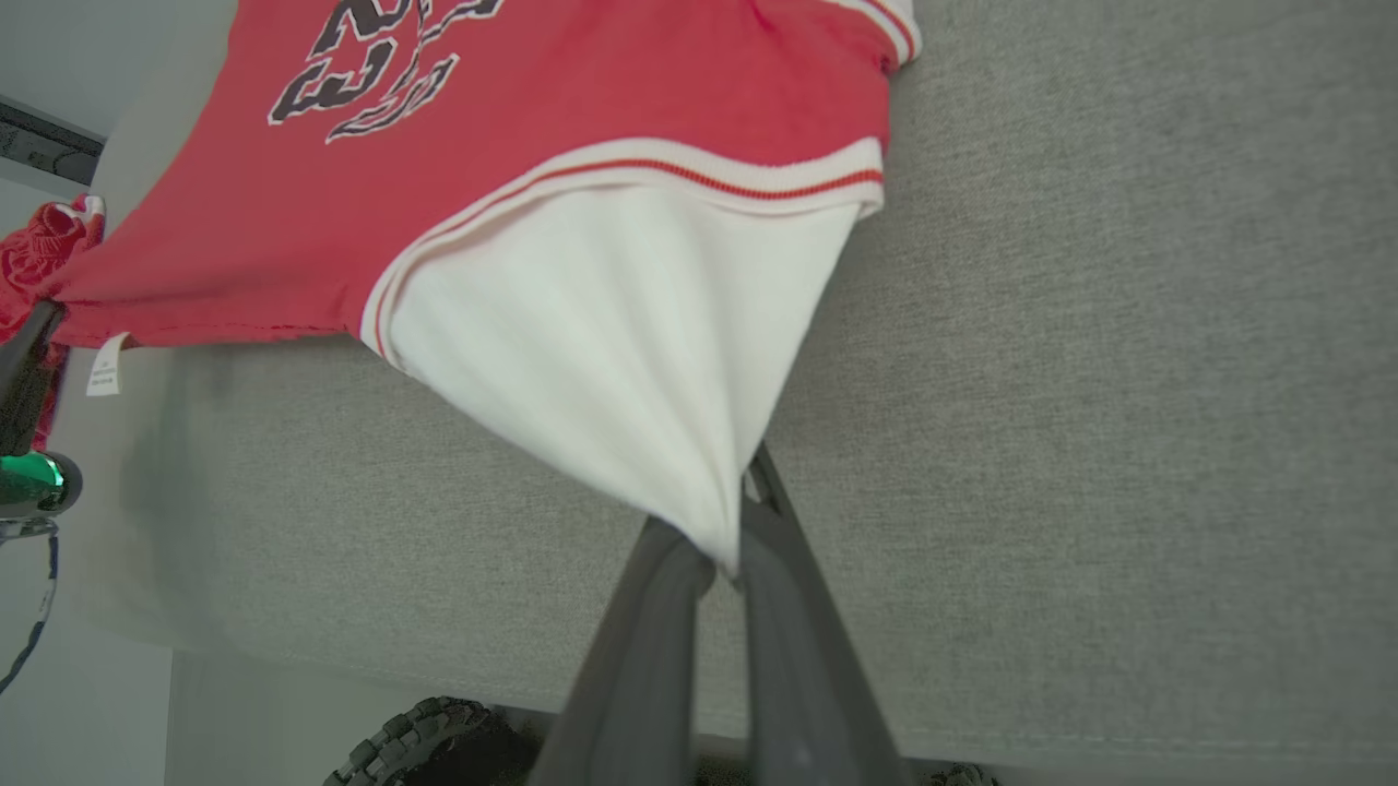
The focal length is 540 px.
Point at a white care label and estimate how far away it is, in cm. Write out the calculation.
Location: (104, 383)
Edges: (102, 395), (112, 337)
Size in the image = sqrt((112 - 102)^2 + (395 - 337)^2) = 59 px
Actual size: about 2.9 cm
Distance = focal length * actual size / size in the image = 540 * 2.9 / 59 = 26.5 cm
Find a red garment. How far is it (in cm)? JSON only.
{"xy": [405, 112], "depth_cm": 20.7}
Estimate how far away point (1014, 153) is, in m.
0.143
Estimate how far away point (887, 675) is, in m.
0.150
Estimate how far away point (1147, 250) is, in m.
0.130
